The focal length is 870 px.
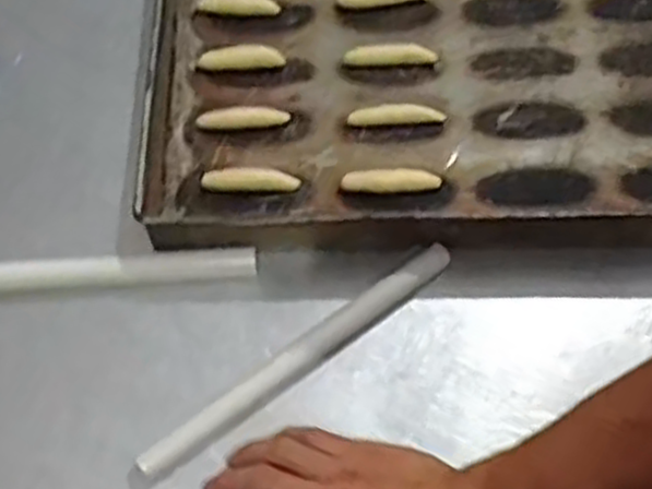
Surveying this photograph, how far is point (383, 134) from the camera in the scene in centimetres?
72.4

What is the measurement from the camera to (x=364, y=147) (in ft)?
2.353

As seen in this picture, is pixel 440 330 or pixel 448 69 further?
pixel 448 69

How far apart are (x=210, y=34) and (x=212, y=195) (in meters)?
0.160

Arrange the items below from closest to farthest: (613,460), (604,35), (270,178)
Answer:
(613,460)
(270,178)
(604,35)

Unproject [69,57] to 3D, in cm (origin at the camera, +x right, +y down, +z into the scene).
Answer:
(-22.7, -16.6, 76.0)

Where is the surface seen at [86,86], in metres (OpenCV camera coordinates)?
(-0.210, -0.138, 0.754)

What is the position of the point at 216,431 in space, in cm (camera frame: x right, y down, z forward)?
(-7.6, 13.0, 60.4)

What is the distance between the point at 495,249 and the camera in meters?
0.661

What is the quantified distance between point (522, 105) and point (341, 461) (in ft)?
1.134

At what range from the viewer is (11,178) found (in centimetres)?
72.5

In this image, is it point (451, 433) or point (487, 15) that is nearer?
point (451, 433)

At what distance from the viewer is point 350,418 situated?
62.1cm

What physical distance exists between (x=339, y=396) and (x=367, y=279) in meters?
0.092

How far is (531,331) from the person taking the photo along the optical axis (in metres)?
0.647

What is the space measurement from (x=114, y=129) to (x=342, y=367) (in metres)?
0.300

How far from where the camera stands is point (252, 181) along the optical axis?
0.700 meters

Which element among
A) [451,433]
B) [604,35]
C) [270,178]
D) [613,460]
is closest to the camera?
[613,460]

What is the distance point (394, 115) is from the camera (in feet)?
2.389

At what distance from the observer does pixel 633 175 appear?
70.5cm

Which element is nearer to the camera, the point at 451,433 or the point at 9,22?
the point at 451,433

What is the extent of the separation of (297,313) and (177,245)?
0.113 m

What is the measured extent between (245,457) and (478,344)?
194 millimetres
